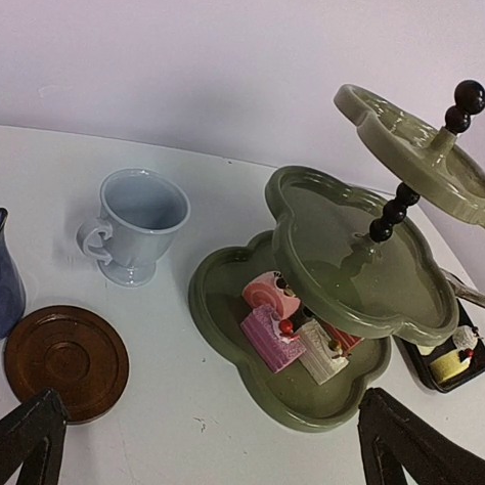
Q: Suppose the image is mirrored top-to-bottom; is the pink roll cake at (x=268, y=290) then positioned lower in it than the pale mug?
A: No.
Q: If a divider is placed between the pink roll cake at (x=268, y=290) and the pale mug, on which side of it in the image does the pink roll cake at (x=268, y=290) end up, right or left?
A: Right.
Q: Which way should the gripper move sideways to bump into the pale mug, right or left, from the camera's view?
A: Left.
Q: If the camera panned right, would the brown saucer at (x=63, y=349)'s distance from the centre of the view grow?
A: Yes.
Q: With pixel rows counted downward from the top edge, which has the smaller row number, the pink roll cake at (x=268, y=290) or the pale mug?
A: The pale mug.
